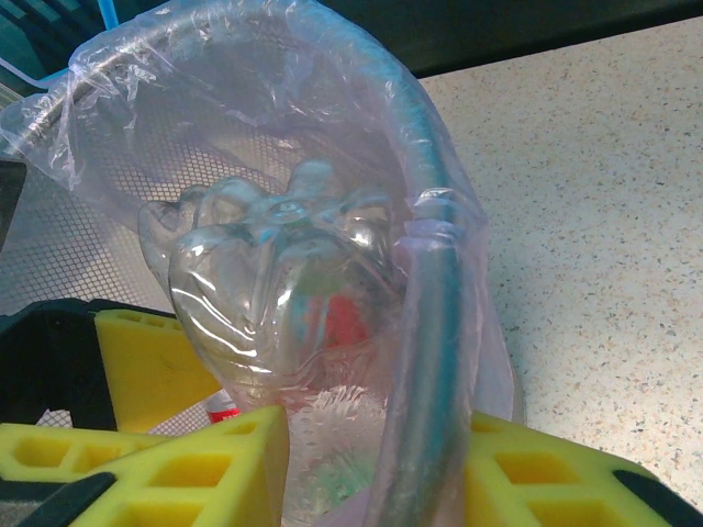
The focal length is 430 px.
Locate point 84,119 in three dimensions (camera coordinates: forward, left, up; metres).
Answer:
(0.219, 0.138, 0.077)

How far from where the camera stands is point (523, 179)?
0.381 meters

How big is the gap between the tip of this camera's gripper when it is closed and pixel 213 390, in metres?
0.114

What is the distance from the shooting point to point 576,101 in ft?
1.263

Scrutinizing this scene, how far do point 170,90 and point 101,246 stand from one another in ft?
0.345

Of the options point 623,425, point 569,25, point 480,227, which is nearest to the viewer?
point 480,227

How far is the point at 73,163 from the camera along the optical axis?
0.228 metres

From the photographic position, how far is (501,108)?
0.420 metres

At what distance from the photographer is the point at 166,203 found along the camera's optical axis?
10.09 inches

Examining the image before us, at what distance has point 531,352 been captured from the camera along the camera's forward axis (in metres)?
0.325

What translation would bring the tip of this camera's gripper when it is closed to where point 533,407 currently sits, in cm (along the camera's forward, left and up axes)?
(21.8, -13.0, -6.7)

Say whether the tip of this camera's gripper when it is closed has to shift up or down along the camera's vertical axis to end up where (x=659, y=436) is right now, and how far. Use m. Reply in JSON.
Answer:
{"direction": "down", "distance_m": 0.073}

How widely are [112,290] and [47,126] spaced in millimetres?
99

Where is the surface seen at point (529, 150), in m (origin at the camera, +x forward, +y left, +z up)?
(0.389, -0.161, 0.106)

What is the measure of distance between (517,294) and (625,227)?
0.094 meters

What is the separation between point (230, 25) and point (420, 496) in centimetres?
19.2

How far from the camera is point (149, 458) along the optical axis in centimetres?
6.7

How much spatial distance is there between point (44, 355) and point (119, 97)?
0.130 meters

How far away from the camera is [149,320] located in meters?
0.182

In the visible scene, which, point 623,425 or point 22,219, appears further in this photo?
point 623,425

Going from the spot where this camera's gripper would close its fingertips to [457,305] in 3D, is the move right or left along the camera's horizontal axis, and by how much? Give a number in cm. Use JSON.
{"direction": "right", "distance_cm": 1.7}

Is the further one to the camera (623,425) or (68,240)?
(623,425)

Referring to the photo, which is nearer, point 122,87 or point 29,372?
point 29,372

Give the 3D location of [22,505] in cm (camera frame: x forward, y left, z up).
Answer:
(7.6, 5.9, -4.2)

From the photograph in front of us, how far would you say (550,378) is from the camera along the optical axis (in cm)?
31.3

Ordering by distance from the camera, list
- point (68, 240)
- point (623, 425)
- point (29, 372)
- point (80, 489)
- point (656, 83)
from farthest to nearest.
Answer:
point (656, 83) → point (623, 425) → point (68, 240) → point (29, 372) → point (80, 489)

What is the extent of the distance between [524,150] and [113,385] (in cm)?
36.8
